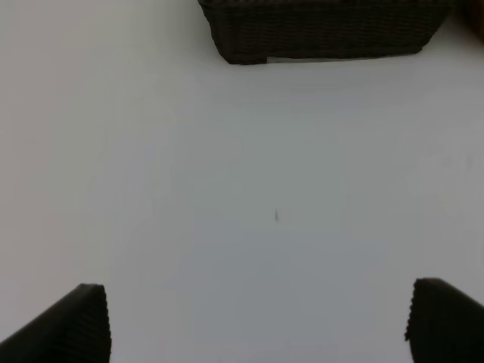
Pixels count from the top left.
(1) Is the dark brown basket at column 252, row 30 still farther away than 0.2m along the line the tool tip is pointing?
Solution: yes
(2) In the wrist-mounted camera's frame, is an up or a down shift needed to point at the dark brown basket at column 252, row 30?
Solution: up
